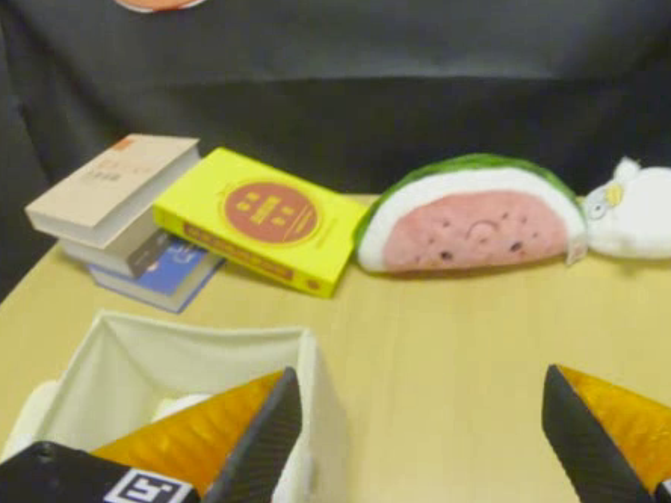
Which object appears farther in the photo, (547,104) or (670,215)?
(547,104)

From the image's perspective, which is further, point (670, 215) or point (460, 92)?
point (460, 92)

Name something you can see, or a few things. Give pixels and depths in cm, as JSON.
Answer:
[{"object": "white fabric storage box", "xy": [162, 358], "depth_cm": 40.0}, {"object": "watermelon-slice plush", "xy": [472, 221], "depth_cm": 56.2}, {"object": "wooden table", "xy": [493, 367], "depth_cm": 48.0}, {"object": "yellow book", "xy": [260, 221], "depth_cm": 63.4}, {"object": "small white plush", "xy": [653, 212], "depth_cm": 51.1}]

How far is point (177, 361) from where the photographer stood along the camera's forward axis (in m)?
0.40

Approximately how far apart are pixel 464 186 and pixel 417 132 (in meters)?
0.29

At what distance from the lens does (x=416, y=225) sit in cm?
57.7

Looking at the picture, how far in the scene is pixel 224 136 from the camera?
88.6 centimetres

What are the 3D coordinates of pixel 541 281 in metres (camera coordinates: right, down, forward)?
(0.255, 0.051, 0.576)

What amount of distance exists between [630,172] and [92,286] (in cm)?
77.9

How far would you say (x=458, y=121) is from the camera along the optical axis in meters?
0.78

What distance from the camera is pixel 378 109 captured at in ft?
2.62

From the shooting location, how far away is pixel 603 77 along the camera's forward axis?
681 mm

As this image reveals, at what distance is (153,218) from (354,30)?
1.544ft

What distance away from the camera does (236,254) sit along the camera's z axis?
612 mm

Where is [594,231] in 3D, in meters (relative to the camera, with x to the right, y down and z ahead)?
(0.341, -0.020, 0.584)

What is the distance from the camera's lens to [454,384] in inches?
18.55

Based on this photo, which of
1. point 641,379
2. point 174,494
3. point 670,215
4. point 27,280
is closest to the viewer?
point 174,494

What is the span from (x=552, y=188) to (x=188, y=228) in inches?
18.43
